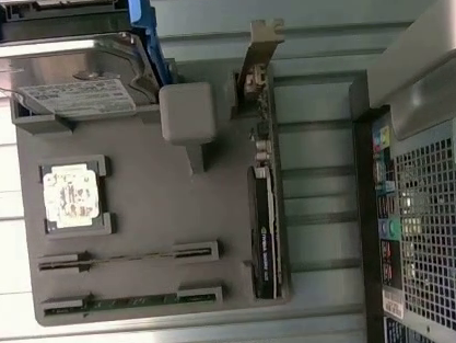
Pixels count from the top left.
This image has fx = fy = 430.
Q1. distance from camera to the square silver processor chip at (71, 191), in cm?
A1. ~34.4 centimetres

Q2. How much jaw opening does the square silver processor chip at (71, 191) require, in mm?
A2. ~45 millimetres

